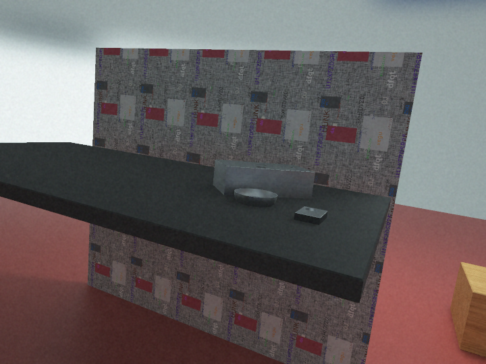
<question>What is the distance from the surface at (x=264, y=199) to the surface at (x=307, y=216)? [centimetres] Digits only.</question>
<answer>10.3</answer>
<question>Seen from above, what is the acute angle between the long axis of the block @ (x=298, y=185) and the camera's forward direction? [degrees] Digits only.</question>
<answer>72</answer>
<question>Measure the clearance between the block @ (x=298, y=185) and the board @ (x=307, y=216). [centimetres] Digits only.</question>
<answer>13.1</answer>
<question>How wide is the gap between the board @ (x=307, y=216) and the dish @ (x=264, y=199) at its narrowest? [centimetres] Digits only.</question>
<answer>6.0</answer>
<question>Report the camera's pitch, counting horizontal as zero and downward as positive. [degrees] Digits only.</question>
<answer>10</answer>
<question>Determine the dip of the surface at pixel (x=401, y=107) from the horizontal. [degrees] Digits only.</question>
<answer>90</answer>
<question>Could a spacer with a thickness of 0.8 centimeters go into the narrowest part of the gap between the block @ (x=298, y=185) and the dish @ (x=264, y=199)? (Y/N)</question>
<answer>Y</answer>
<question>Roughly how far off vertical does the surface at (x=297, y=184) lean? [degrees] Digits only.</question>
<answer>0</answer>
